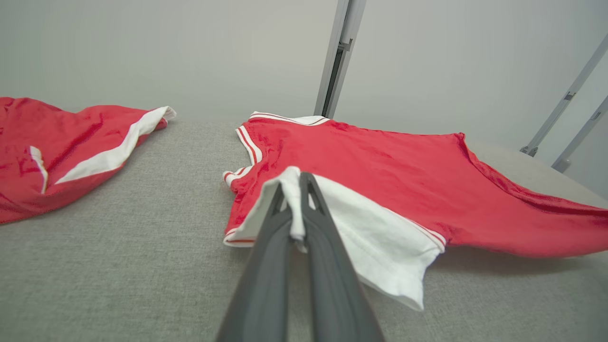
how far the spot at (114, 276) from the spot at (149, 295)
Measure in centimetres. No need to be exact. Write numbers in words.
Three centimetres.
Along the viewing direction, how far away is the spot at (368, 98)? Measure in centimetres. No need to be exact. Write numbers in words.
Eighty-two centimetres.
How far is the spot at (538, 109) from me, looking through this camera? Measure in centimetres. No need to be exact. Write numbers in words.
Ninety-three centimetres.
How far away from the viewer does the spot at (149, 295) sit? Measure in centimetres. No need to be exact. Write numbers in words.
Sixteen centimetres.
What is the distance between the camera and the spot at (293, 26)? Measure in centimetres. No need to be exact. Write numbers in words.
Sixty-five centimetres.
